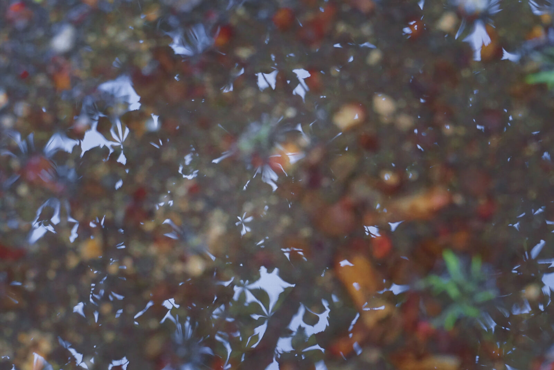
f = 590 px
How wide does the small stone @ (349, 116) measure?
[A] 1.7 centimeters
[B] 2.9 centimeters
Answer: A
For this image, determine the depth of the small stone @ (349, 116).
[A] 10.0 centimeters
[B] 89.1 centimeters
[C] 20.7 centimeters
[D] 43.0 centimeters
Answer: D
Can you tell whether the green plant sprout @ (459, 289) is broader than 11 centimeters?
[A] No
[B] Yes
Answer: A
